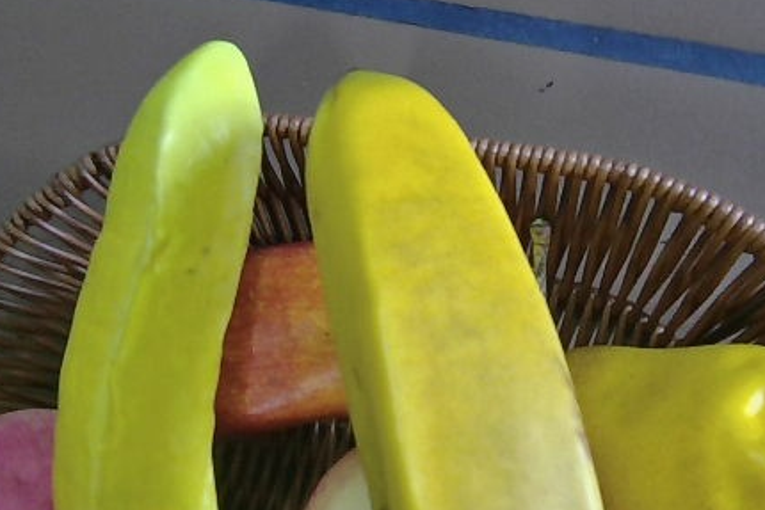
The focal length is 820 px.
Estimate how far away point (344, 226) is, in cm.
15.1
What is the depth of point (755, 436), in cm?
18.4
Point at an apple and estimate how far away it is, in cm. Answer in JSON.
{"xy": [278, 381], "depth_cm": 22.8}
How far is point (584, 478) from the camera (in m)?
0.137
